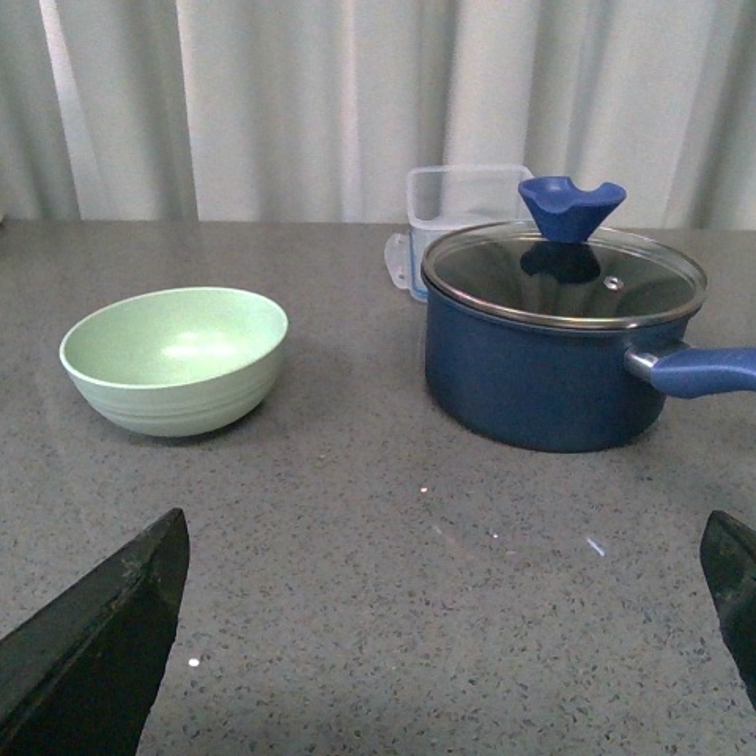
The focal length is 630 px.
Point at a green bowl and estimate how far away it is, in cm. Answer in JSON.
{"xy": [177, 359], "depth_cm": 42.8}
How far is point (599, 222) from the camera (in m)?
0.357
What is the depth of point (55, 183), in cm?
76.7
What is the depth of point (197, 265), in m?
0.640
